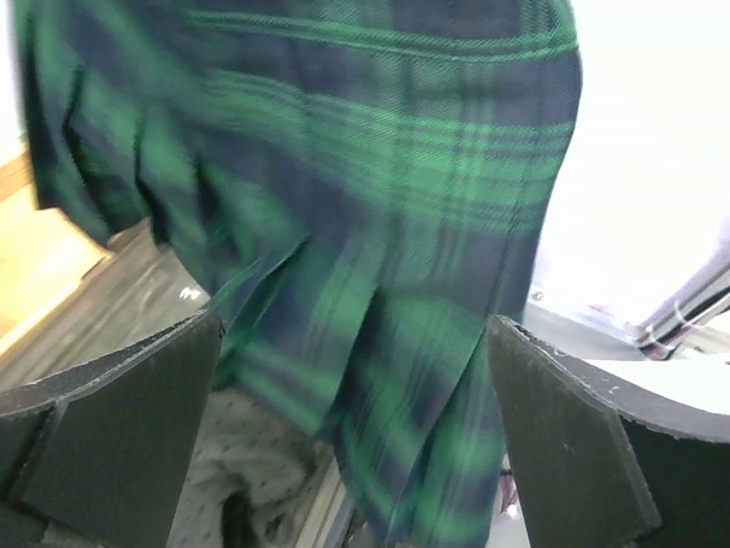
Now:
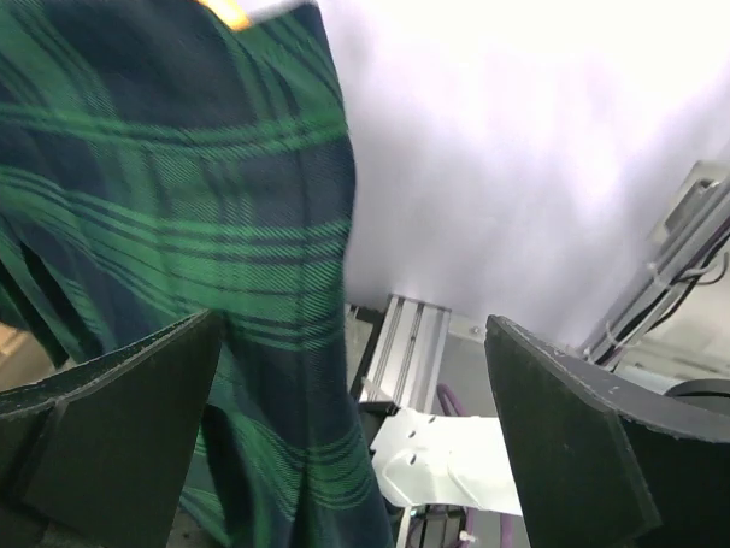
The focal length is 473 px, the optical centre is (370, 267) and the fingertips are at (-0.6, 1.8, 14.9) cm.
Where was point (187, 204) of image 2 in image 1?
[432, 104]
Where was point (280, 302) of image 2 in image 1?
[505, 189]
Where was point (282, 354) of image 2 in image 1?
[493, 234]
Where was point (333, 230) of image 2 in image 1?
[564, 130]
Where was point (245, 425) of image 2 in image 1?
[415, 305]
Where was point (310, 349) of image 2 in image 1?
[520, 230]
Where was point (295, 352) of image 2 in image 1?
[506, 232]
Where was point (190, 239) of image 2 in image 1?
[430, 134]
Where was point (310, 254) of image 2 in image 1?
[541, 149]
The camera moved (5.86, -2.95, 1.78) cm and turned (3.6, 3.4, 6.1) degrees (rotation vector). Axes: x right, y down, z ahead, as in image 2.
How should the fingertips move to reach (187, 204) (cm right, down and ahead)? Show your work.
In image 1: (432, 104)
Lens distortion: small
Without the rotation = (432, 104) rotated by (-3.6, -3.4, -6.1) degrees = (387, 133)
Shift in x = 387 - 187 = 200 px
Pixels from centre = 387 - 370 = 17 px
Depth = (focal length × move right - pixels from centre × move ahead) / shift = (473 × 5.86 - 17 × 1.78) / 200 = (2771.78 - 30.26) / 200 = 2741.52 / 200 = 13.7 cm
Right of the camera = (x - centre x) × depth / focal length = (187 - 370) × 13.7 / 473 = -5.3 cm
Down from the camera = (y - centre y) × depth / focal length = (204 - 267) × 13.7 / 473 = -1.8 cm
Offset = (right, down, depth) - fingertips = (-5.3, -1.8, 13.7) - (-0.6, 1.8, 14.9) = (-4.7, -3.6, -1.2) cm
Would the fingertips close on that exact spot? no
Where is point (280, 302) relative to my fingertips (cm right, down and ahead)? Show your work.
In image 1: (505, 189)
Lens distortion: small
Without the rotation = (505, 189) rotated by (-3.6, -3.4, -6.1) degrees = (467, 208)
Shift in x = 467 - 280 = 187 px
Pixels from centre = 467 - 370 = 97 px
Depth = (focal length × move right - pixels from centre × move ahead) / shift = (473 × 5.86 - 97 × 1.78) / 187 = (2771.78 - 172.66) / 187 = 2599.12 / 187 = 13.9 cm
Right of the camera = (x - centre x) × depth / focal length = (280 - 370) × 13.9 / 473 = -2.6 cm
Down from the camera = (y - centre y) × depth / focal length = (302 - 267) × 13.9 / 473 = 1.0 cm
Offset = (right, down, depth) - fingertips = (-2.6, 1.0, 13.9) - (-0.6, 1.8, 14.9) = (-2.0, -0.8, -1.0) cm
Would the fingertips close on that exact spot? maybe
